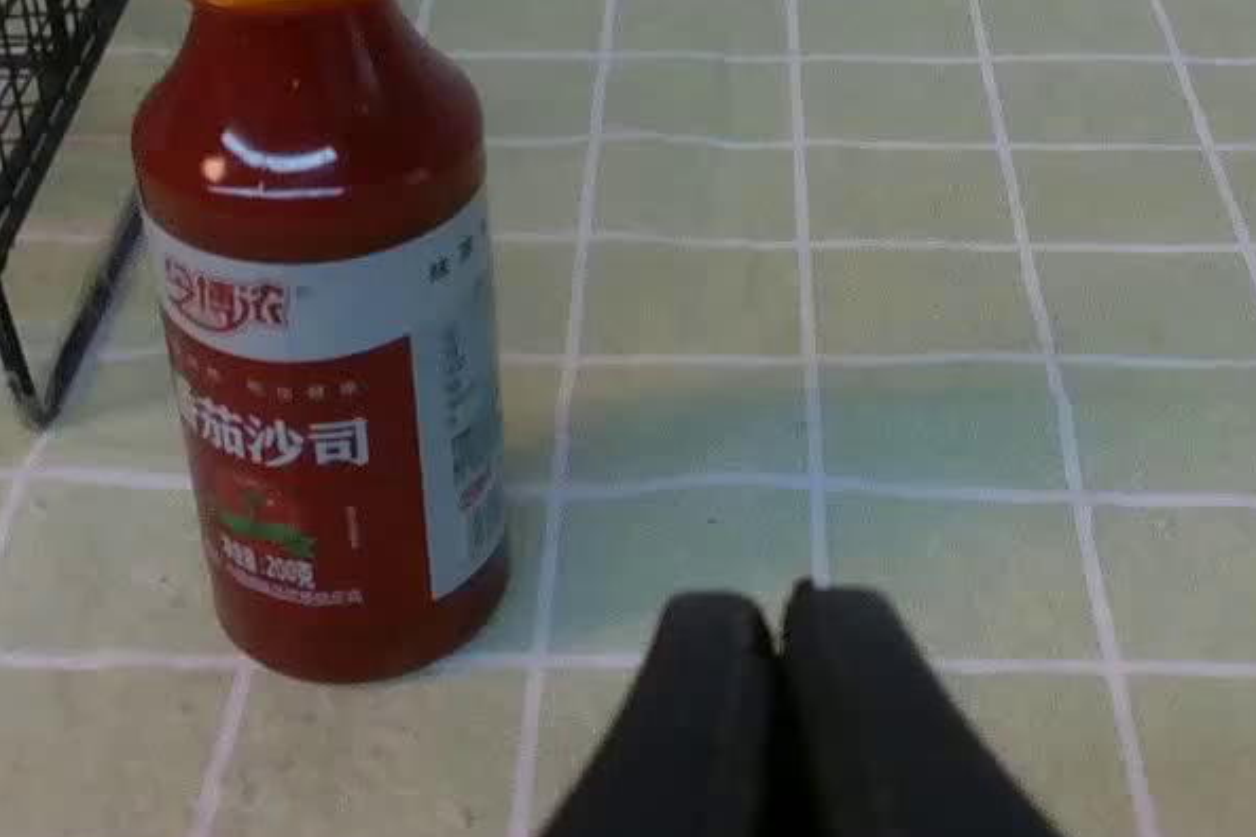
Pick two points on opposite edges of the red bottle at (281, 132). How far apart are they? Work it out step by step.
Physical size ≈ 5.0 cm
Endpoints: (133, 153), (479, 105)
Size in pixels = √((479 - 133)² + (153 - 105)²) = 349 px
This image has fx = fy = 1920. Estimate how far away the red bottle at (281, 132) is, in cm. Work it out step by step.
Distance from the camera = focal length · physical size / size in pixels = 1920 · 5.0 / 349 = 27.5 cm
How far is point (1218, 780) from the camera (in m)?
0.31
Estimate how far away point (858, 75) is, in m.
0.48
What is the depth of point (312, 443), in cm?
29.0
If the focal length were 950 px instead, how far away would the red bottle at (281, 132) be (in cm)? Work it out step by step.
Distance from the camera = focal length · physical size / size in pixels = 950 · 5.0 / 349 = 13.6 cm
